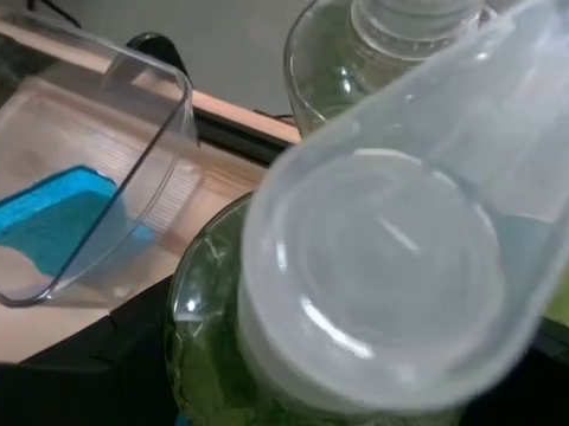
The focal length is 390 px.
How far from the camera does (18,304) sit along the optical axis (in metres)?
0.18

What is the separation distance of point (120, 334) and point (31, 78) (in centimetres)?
40.0

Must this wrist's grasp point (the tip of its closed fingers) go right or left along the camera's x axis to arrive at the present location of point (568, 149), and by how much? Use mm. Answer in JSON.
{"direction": "right", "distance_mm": 176}

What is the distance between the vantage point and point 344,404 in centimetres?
6.7

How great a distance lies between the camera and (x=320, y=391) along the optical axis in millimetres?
67

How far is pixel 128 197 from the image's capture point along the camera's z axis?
0.668 ft

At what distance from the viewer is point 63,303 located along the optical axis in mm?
280

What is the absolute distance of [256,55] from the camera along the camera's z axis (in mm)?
1487

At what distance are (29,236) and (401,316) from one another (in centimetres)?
20.8

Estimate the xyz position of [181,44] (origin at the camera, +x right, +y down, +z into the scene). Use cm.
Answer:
(-41.0, -67.6, 152.6)

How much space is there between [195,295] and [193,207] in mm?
232

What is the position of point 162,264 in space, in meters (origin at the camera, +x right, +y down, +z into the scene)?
(-0.092, 0.039, 0.288)

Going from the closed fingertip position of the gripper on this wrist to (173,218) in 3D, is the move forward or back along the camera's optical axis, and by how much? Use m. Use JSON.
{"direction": "forward", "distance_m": 0.192}

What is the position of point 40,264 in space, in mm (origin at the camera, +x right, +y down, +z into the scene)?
(-154, 33, 238)

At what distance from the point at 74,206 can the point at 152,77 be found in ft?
0.53

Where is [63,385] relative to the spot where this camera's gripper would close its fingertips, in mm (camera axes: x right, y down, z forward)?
(-34, 2, -65)

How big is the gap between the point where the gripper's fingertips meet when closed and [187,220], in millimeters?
209

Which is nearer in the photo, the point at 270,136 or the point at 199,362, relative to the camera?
the point at 199,362

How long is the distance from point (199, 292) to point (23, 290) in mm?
278

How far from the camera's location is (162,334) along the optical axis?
7.3 centimetres

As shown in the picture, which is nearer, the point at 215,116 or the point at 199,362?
the point at 199,362

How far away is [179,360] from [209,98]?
295 millimetres

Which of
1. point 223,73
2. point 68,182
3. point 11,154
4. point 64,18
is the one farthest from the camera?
point 64,18

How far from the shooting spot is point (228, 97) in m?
1.41

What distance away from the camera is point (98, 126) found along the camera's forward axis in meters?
0.34

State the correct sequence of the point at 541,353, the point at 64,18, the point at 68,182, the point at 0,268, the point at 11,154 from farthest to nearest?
the point at 64,18 > the point at 11,154 > the point at 0,268 > the point at 68,182 > the point at 541,353

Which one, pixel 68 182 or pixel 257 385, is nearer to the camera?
pixel 257 385
